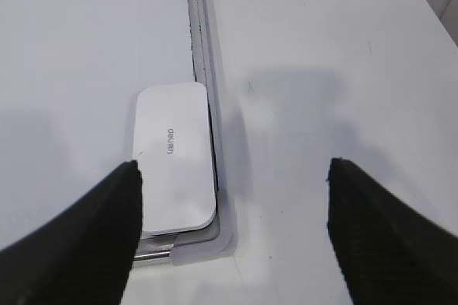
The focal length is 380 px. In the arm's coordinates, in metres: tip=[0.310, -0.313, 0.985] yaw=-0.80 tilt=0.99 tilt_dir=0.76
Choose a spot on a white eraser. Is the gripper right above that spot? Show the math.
White eraser: at (174, 156)
Spot straight below the gripper: (224, 277)
Gap right in the picture ≈ -0.039 m
Gap up in the picture ≈ 0.078 m
Picture right, in the arm's axes = (cos(yaw), sin(yaw)) = (cos(-0.80), sin(-0.80)) = (0.697, -0.717)
Picture up, in the arm's axes = (-sin(yaw), cos(yaw)) = (0.717, 0.697)
Move = gap right × picture right + gap up × picture up = -0.039 × (0.697, -0.717) + 0.078 × (0.717, 0.697) = (0.029, 0.082) m
New position = tip + move = (0.310, -0.313) + (0.029, 0.082) = (0.339, -0.231) m
Length of the move = √(0.029² + 0.082²) = 0.087 m
Lined up (within 0.02 m)? 0.087 ≥ 0.02, so no
